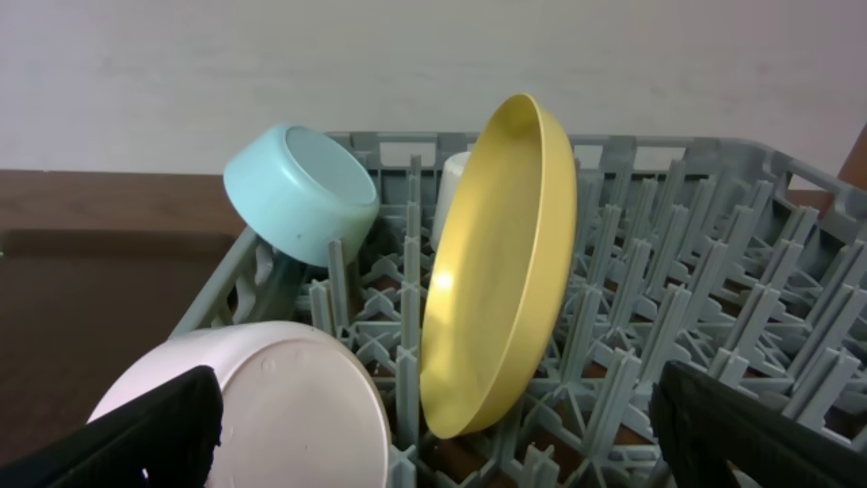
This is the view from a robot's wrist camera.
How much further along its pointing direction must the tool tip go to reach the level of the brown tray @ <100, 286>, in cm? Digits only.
26.3
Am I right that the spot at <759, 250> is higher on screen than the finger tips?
yes
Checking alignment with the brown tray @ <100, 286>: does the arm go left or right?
left
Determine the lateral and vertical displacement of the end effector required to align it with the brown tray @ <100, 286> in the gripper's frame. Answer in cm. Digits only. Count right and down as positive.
[-29.5, 12.6]
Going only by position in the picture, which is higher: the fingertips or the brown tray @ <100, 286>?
the brown tray @ <100, 286>
